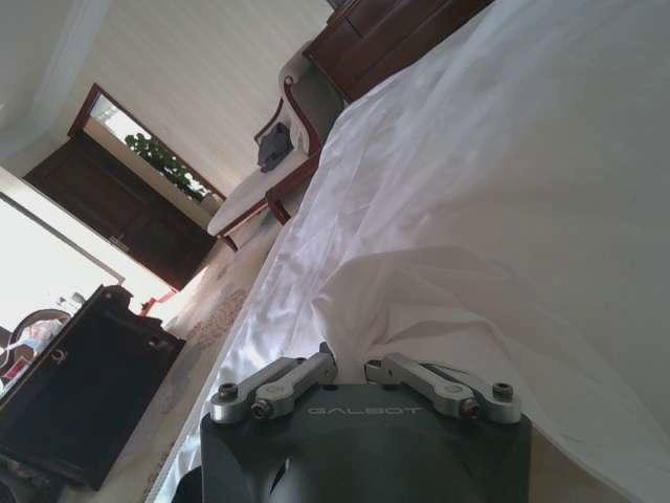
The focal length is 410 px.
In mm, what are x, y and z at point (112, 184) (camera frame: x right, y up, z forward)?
(-2555, 809, 4774)

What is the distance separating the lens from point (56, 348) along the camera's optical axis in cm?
285.6

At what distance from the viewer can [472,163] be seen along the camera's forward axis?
41.5 cm

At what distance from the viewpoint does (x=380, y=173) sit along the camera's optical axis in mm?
906

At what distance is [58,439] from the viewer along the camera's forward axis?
2.701 m

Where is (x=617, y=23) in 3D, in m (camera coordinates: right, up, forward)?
(0.282, 0.226, 0.400)

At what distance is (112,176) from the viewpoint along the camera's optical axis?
479.1cm

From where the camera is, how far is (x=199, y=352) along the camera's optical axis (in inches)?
119.74

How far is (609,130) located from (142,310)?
5.522 m

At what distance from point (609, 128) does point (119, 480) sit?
313.4cm

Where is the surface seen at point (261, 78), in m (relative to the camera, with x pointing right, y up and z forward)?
(-0.619, 1.572, 3.649)

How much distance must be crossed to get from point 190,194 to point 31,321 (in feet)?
7.521

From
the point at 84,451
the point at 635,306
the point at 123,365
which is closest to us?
the point at 635,306

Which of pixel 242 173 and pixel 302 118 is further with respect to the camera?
pixel 242 173

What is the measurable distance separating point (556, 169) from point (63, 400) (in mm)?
3361

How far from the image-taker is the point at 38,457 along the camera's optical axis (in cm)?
260.9

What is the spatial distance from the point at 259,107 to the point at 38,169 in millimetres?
2569

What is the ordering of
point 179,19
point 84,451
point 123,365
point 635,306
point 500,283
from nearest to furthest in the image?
point 635,306 < point 500,283 < point 84,451 < point 123,365 < point 179,19

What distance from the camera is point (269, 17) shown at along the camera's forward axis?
3.282 metres

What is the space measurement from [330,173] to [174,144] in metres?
3.699

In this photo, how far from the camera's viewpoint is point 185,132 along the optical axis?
426.5 cm

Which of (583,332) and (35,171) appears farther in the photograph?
(35,171)

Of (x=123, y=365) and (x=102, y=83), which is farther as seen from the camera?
(x=102, y=83)
